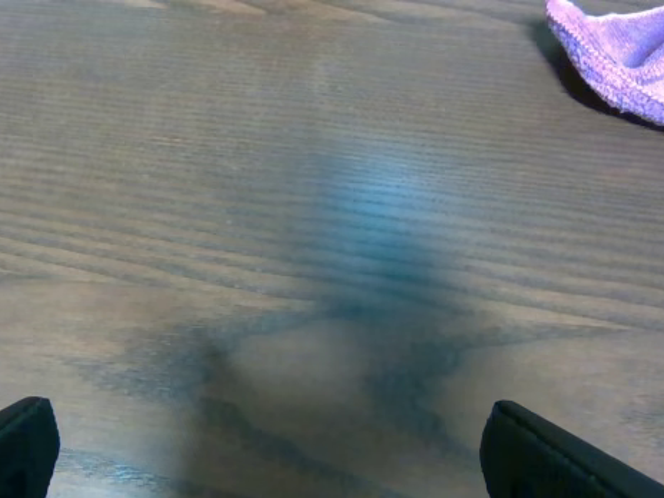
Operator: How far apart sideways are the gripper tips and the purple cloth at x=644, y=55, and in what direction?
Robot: Right 20.6 cm
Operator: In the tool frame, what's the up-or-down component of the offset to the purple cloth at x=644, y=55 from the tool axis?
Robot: Up 6.2 cm
